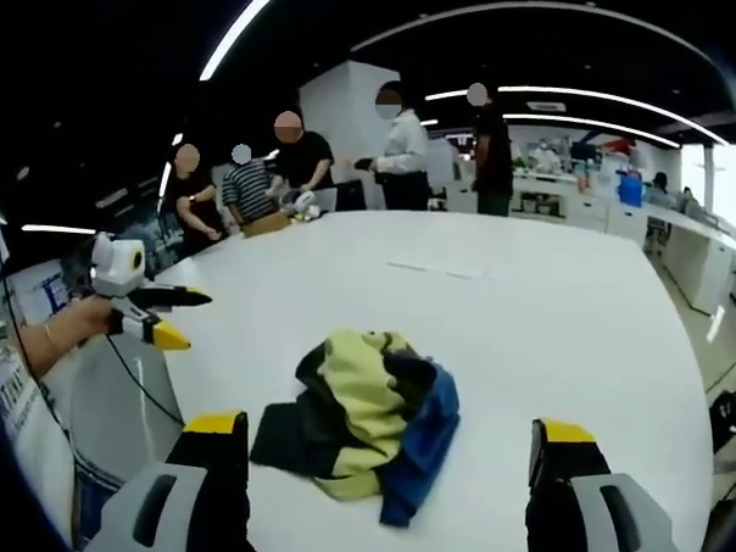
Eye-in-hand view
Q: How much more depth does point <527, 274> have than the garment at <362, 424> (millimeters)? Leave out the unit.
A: 287
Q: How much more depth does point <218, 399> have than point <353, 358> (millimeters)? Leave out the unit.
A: 80
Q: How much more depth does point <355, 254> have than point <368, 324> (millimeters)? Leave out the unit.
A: 349
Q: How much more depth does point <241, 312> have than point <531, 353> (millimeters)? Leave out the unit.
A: 280
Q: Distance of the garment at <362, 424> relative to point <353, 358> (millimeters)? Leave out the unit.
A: 64
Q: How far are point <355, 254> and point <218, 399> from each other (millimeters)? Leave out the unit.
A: 565
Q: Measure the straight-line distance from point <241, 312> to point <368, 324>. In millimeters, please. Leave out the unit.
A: 338
